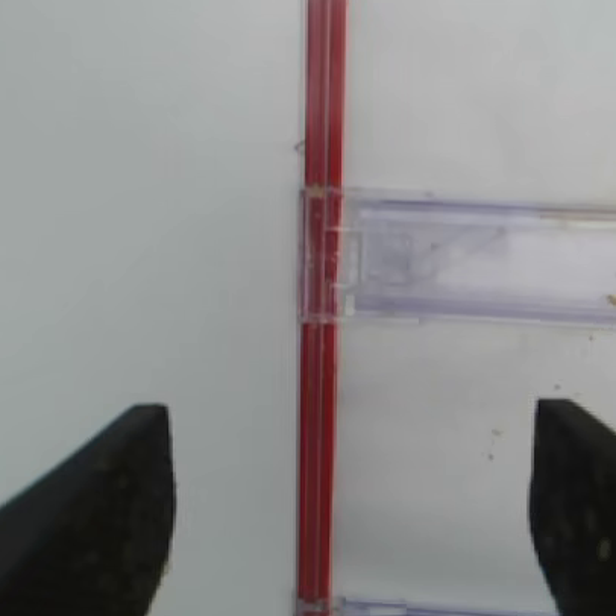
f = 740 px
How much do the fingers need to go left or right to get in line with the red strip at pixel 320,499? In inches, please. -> 0.3 inches to the left.
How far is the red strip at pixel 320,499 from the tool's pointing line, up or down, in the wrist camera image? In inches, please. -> 3.3 inches down.
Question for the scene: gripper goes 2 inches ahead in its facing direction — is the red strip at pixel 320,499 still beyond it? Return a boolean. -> True
